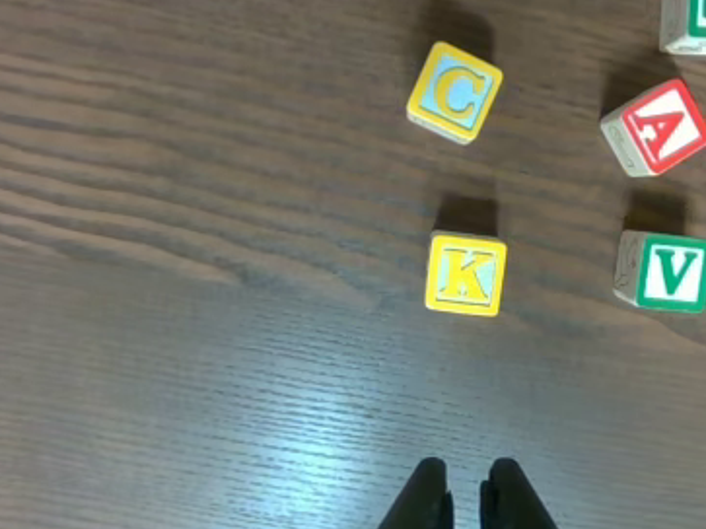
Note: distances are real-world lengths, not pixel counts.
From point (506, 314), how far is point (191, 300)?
140 millimeters.

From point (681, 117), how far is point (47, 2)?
265 millimeters.

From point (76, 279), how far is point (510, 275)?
190 millimeters.

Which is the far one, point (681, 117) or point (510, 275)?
Point (510, 275).

